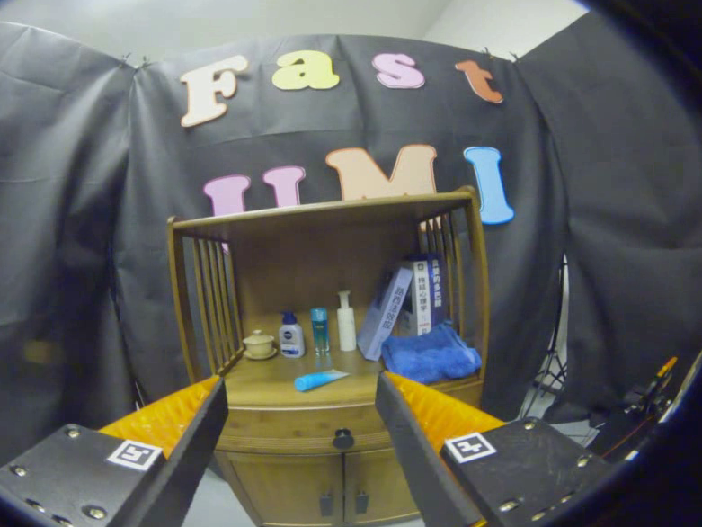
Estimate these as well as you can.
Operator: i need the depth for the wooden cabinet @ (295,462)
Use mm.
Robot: 442 millimeters or so.
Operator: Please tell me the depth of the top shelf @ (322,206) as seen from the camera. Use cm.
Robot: It's about 47.6 centimeters away.
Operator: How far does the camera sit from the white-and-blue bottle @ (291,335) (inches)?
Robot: 28.0 inches from the camera.
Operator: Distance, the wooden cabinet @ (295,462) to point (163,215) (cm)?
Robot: Roughly 85.1 centimeters.
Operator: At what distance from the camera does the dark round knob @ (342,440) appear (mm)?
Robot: Close to 434 millimeters.
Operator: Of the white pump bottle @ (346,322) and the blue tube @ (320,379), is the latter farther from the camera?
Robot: No.
